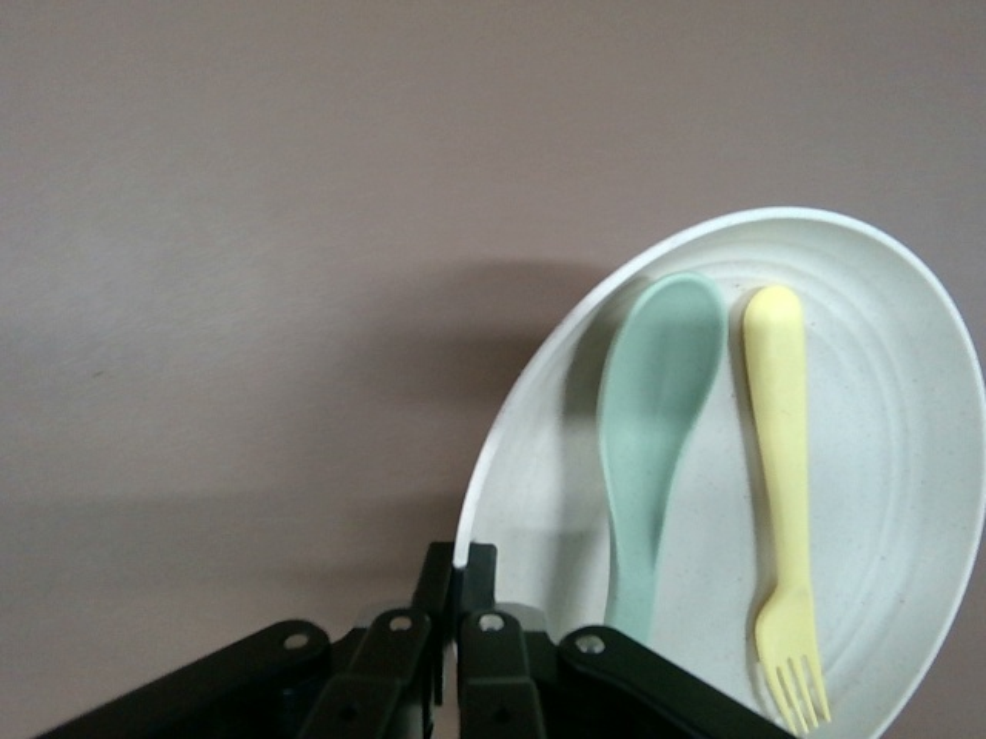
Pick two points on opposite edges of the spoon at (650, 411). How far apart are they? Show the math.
True span: about 9.4 cm
Edge pixels: (610, 565), (687, 273)
Span in pixels = sqrt((687 - 610)^2 + (565 - 273)^2) = 302 px
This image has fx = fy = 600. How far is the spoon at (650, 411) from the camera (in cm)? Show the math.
Distance from the camera = focal length * true span / span in pixels = 600 * 9.4 / 302 = 18.7 cm
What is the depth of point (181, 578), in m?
0.237
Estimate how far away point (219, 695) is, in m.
0.098
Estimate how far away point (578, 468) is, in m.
0.188
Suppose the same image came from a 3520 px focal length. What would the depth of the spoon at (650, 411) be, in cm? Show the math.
Distance from the camera = focal length * true span / span in pixels = 3520 * 9.4 / 302 = 109.6 cm
